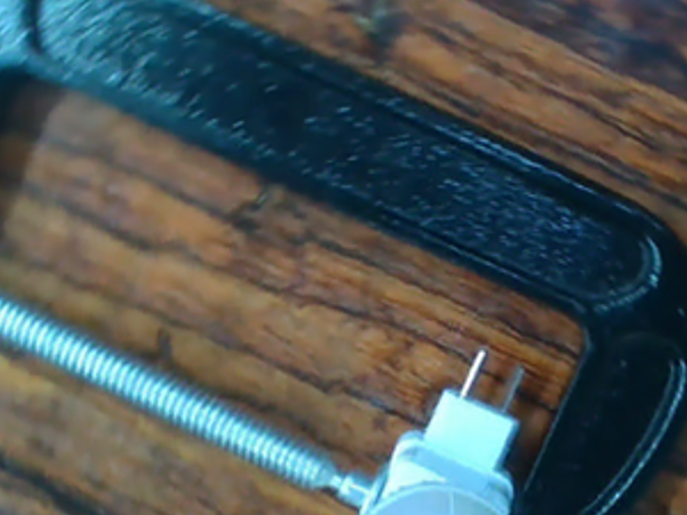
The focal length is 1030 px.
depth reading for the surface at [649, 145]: 34.8 cm
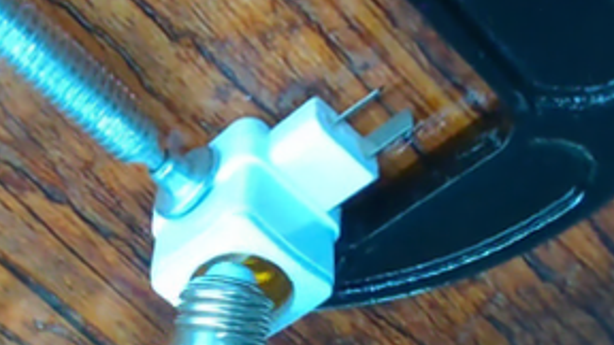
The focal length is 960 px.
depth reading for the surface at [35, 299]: 33.2 cm
